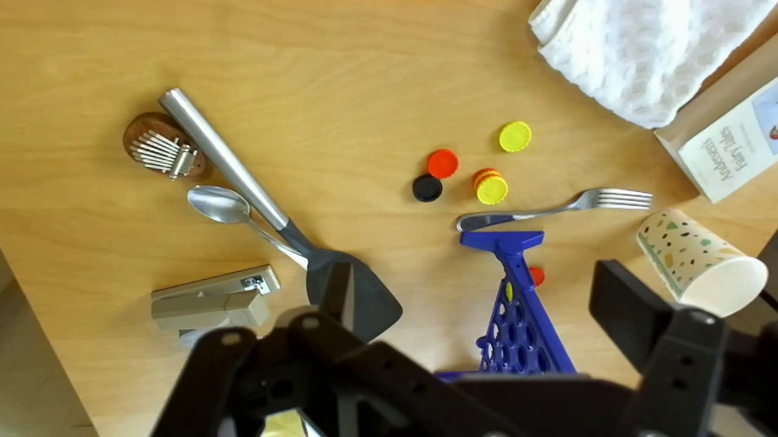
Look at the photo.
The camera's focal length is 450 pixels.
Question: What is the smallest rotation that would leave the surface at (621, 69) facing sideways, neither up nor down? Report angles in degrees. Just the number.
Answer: 87

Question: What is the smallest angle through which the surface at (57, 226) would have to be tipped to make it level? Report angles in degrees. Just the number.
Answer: 0

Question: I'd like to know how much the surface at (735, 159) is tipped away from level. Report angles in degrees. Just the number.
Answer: 6

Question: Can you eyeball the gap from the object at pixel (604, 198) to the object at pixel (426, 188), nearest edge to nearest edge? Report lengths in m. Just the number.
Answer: 0.049

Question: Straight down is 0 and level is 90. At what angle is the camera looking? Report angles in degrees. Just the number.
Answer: 35

